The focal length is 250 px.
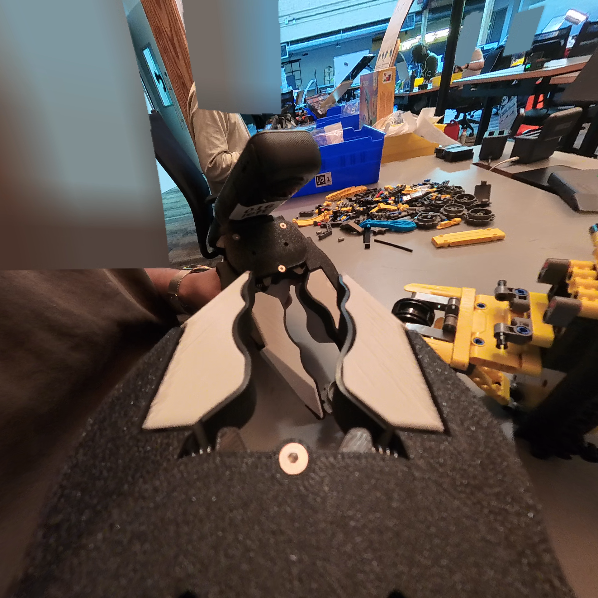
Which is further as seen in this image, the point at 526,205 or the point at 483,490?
the point at 526,205

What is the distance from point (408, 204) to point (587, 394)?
43.8 centimetres

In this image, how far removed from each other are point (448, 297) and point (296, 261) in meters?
0.117

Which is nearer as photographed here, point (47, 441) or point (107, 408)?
point (107, 408)

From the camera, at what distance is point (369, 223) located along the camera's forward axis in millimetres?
425

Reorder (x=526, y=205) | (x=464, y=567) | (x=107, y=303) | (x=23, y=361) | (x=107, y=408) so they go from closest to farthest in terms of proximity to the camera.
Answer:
1. (x=464, y=567)
2. (x=107, y=408)
3. (x=23, y=361)
4. (x=107, y=303)
5. (x=526, y=205)

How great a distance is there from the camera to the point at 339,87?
1.959 m

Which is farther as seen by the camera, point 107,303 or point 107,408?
point 107,303

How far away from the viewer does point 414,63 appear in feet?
12.038

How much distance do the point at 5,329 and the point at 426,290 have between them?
0.292 metres

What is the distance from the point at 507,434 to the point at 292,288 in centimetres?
25.7

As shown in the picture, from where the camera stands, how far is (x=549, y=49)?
3382mm

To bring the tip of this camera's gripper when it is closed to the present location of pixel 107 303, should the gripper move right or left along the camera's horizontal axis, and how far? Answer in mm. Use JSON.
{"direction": "left", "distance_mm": 183}

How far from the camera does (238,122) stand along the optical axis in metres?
1.182

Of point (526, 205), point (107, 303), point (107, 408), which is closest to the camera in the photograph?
point (107, 408)

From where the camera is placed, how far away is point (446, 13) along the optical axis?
15.801 feet

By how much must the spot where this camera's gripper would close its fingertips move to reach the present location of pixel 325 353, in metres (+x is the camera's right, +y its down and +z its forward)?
(0.027, 0.069, 0.097)

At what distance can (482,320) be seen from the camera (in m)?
0.160

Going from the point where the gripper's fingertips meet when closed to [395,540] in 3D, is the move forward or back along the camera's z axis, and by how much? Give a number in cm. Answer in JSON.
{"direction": "back", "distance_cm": 11.1}

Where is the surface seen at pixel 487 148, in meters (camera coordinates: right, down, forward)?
(0.454, -0.363, 0.604)

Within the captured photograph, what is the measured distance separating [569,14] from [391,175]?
5.853 m

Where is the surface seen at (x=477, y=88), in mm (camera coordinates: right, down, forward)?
(1641, -1939, 2309)

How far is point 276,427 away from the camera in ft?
0.662

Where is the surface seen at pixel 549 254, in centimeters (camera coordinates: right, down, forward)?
(30.8, -5.5, 30.8)

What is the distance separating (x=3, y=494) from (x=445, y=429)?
240 mm

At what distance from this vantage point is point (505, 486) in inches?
2.02

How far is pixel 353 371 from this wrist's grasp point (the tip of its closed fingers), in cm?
8.6
